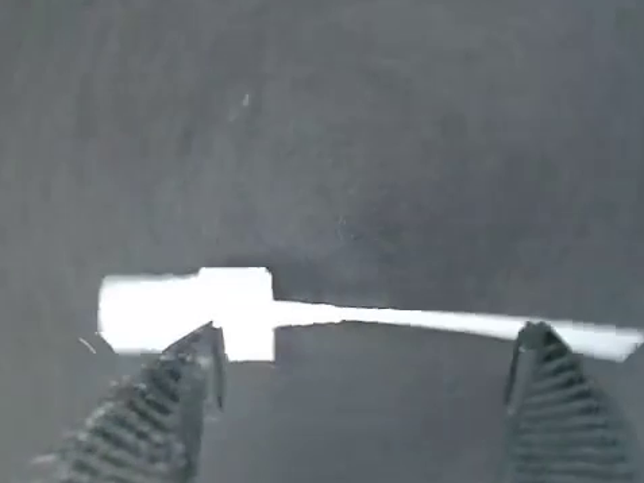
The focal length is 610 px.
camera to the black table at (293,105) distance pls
154 mm
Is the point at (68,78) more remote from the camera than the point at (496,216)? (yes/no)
no
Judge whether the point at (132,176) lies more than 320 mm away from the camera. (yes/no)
no
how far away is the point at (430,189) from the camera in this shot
165 mm
